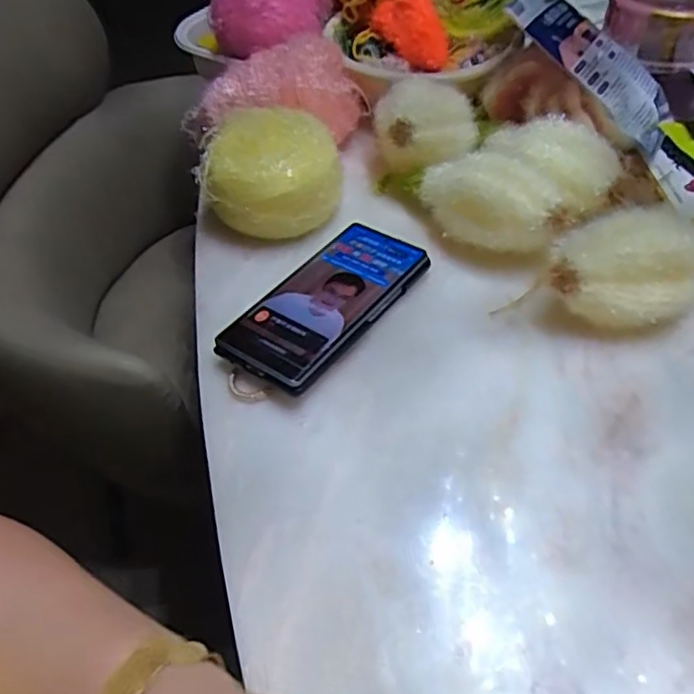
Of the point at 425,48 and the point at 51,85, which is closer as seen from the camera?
the point at 425,48

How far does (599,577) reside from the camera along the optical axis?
33.4 cm

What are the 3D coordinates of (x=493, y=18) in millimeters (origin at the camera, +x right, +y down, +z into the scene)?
(143, -322, 616)

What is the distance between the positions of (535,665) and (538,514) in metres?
0.079

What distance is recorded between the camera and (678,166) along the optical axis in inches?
20.92

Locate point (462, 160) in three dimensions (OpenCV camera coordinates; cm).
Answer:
(9.0, -14.5, 48.8)

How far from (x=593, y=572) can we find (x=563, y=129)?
1.100 ft

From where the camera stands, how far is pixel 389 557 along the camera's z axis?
0.350m

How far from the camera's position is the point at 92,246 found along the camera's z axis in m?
0.914

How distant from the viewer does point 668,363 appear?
422 mm

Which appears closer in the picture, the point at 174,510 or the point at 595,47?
the point at 595,47

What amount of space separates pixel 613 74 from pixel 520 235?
18.2cm

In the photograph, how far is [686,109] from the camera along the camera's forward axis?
57.8cm

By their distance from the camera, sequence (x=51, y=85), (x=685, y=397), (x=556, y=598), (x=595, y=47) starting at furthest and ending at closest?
1. (x=51, y=85)
2. (x=595, y=47)
3. (x=685, y=397)
4. (x=556, y=598)

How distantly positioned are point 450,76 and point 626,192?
0.199 meters

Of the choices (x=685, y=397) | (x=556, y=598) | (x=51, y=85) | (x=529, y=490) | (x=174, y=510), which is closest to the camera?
(x=556, y=598)

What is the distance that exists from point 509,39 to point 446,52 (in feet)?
0.217

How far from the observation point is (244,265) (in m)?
0.509

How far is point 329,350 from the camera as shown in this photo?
1.383ft

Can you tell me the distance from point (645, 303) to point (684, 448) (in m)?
0.096

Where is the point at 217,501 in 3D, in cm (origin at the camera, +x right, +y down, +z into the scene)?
(-7.7, 9.2, 37.5)

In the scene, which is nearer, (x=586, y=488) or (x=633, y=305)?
(x=586, y=488)

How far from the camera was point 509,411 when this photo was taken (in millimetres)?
402
